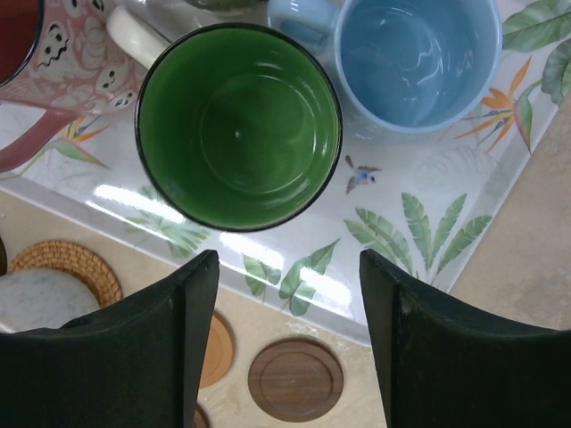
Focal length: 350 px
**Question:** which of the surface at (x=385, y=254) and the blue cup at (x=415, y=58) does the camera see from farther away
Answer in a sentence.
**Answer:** The surface at (x=385, y=254) lies farther out.

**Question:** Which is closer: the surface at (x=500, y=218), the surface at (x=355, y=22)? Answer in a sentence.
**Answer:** The surface at (x=355, y=22) is in front.

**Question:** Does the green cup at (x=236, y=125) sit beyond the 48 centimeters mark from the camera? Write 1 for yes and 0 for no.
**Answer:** 0

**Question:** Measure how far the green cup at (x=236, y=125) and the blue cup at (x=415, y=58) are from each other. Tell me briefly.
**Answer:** Looks like 14.2 centimeters.

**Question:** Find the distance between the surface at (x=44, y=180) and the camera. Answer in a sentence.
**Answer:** It's about 29.3 centimeters away.

